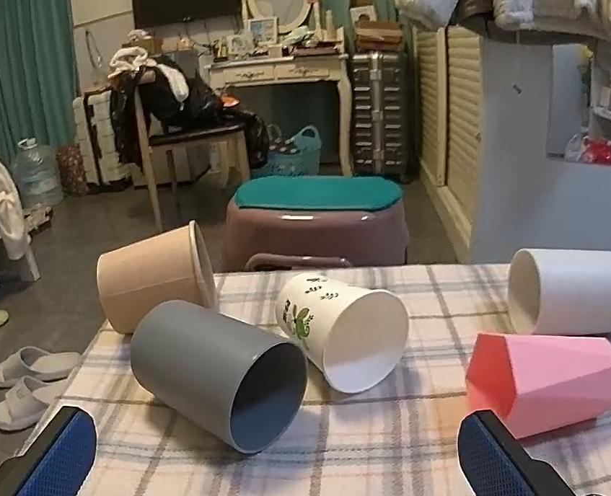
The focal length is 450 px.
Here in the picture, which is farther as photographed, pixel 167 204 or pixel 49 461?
pixel 167 204

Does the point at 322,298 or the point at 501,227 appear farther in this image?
the point at 501,227

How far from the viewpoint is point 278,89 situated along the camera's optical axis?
238.4 cm

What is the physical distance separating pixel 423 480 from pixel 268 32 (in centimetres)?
259.4

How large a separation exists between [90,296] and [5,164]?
2414 millimetres

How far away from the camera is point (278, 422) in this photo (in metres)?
0.266

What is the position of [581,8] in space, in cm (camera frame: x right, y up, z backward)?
(63.1, 55.6, -75.6)

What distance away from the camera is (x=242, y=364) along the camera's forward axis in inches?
8.84

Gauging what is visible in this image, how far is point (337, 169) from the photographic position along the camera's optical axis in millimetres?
2485

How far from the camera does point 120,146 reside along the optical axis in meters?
1.848

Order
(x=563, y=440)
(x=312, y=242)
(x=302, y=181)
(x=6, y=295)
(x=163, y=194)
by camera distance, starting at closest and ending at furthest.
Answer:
(x=563, y=440) → (x=312, y=242) → (x=302, y=181) → (x=6, y=295) → (x=163, y=194)

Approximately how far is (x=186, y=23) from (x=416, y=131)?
156.3 centimetres

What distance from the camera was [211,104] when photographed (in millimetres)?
1751

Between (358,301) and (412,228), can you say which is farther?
(412,228)

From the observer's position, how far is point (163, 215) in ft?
7.014

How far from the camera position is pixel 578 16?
79.0 centimetres

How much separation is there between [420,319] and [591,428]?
0.171m

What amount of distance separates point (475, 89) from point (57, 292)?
1.699 meters

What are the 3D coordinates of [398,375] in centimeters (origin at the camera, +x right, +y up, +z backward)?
(6.7, -9.0, -30.4)

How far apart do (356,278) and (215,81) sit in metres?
2.126

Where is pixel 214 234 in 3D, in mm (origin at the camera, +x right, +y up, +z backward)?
(-386, 59, -1870)

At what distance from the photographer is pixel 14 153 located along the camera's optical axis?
3.029m

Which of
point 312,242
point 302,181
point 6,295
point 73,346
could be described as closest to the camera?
point 312,242
